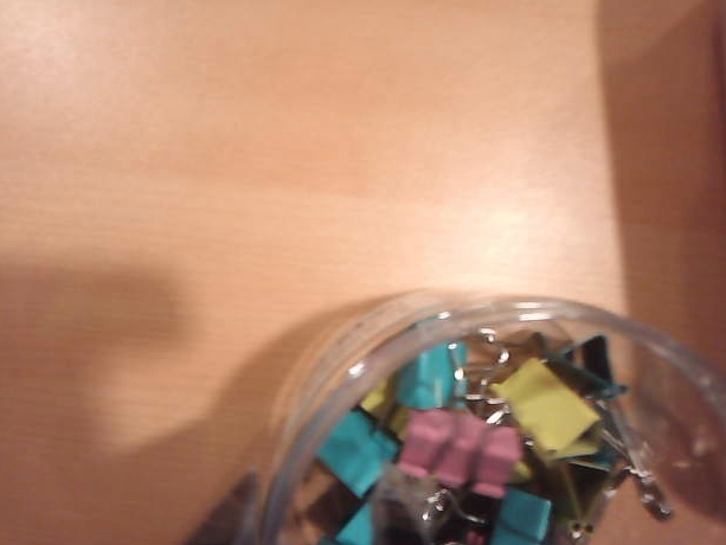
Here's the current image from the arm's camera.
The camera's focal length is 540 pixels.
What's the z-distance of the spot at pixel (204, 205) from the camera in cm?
15.3
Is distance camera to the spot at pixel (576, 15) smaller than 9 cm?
no
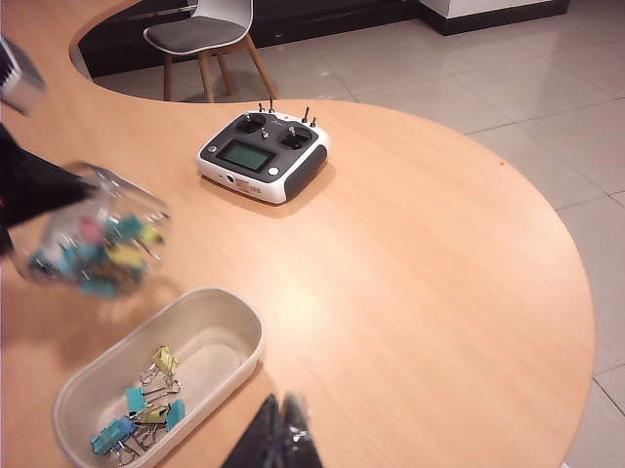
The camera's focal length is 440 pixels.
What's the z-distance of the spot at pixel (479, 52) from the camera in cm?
288.5
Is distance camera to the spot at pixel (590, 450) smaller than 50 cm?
no
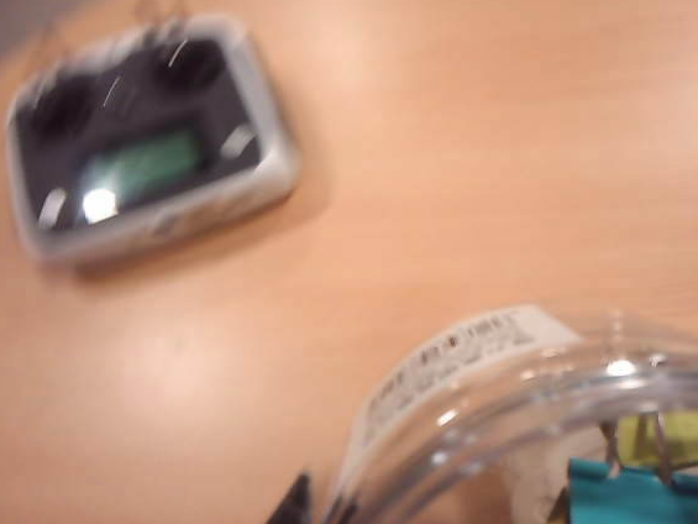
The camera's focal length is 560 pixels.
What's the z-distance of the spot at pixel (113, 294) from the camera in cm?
35.7
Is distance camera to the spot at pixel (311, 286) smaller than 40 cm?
yes
